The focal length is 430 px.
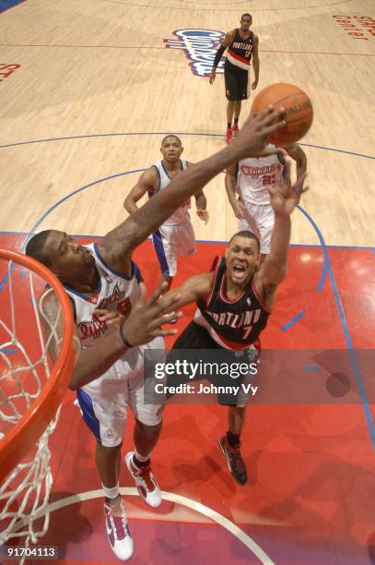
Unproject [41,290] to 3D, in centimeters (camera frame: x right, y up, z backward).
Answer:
(-144, -8, -423)

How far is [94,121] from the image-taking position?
7.97 metres

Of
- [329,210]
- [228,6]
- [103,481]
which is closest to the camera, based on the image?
[103,481]

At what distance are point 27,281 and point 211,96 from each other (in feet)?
20.6

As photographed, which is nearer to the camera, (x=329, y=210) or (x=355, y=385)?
(x=355, y=385)

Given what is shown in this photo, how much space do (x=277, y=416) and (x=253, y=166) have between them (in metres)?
2.12

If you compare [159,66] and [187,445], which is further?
[159,66]

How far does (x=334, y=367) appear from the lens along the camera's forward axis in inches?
145

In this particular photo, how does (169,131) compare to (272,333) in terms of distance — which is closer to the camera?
(272,333)

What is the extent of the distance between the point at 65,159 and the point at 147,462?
5.33m

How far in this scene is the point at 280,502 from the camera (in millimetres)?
2861

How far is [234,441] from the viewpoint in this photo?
118 inches

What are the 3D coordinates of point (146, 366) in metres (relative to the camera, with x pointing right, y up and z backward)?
(-0.24, -0.48, -2.47)

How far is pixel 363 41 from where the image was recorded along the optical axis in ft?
39.8

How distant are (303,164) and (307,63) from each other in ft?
26.9

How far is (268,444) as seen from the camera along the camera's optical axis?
3.17 m

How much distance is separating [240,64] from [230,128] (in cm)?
100

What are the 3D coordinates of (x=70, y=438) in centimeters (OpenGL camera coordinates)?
(-86, -114, -318)

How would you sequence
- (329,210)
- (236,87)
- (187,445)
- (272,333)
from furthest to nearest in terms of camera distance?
(236,87), (329,210), (272,333), (187,445)

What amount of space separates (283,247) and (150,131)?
5911 mm

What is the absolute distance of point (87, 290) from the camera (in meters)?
2.21

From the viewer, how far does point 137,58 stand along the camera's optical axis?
421 inches

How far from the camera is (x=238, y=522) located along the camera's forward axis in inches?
108
